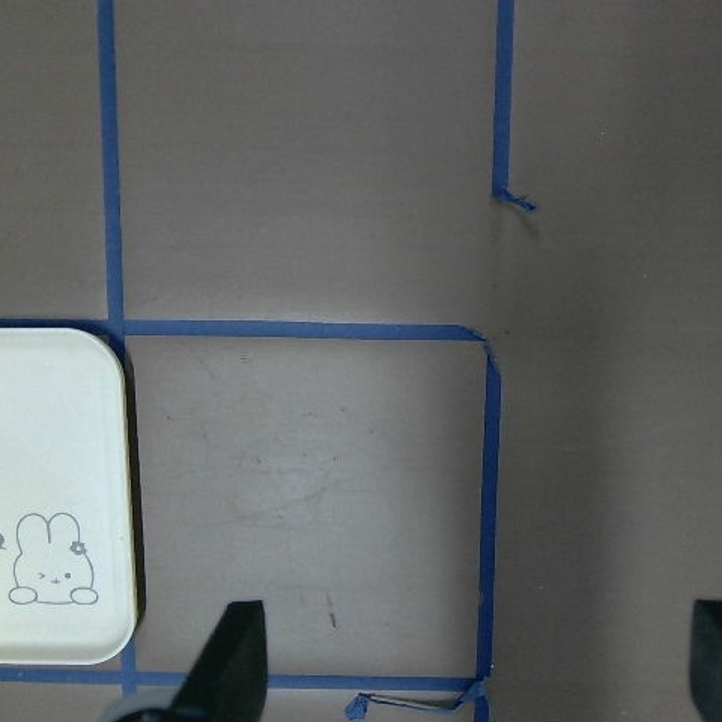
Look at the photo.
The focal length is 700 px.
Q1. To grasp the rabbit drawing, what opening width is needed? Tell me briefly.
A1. A grasp on the rabbit drawing requires a jaw opening of about 47 millimetres.

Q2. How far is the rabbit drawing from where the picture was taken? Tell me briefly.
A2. From the viewpoint of this photo, the rabbit drawing is 461 millimetres away.

